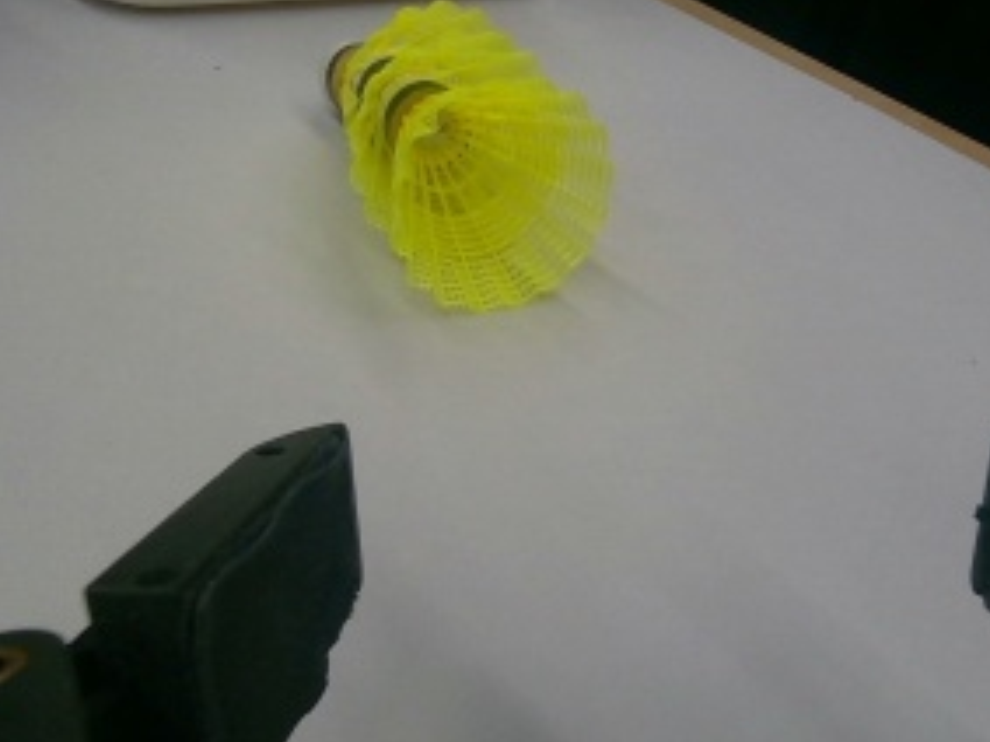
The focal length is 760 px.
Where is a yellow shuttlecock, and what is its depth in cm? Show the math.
Location: (481, 162)
Endpoints: (371, 223), (561, 92)
Span in the image = √((561 − 371)² + (223 − 92)²) = 231 px
True span ≈ 6.5 cm
Distance from the camera = focal length × true span / span in the image = 760 × 6.5 / 231 = 21.4 cm
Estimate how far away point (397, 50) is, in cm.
22.0
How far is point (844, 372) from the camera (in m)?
0.234
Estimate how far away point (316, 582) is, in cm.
8.2
